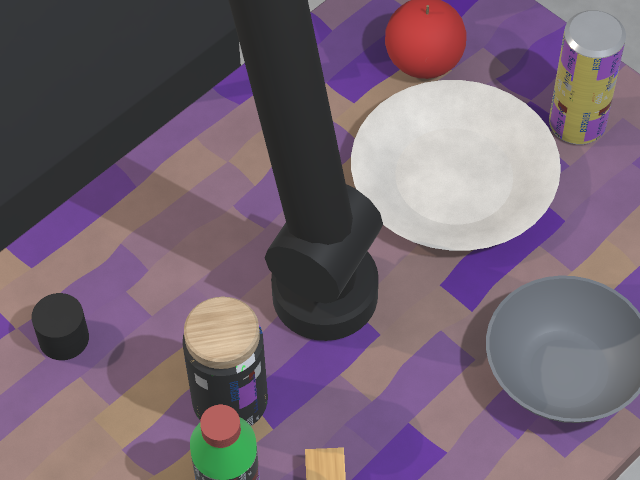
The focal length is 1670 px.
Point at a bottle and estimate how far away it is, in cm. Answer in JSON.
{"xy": [224, 446], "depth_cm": 125.8}
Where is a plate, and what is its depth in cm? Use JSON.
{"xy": [456, 164], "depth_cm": 152.0}
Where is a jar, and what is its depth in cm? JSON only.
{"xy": [225, 358], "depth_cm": 127.7}
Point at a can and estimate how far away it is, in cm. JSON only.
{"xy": [586, 76], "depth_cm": 144.8}
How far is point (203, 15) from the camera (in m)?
2.11
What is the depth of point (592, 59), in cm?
142.8
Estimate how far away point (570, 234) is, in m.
1.48
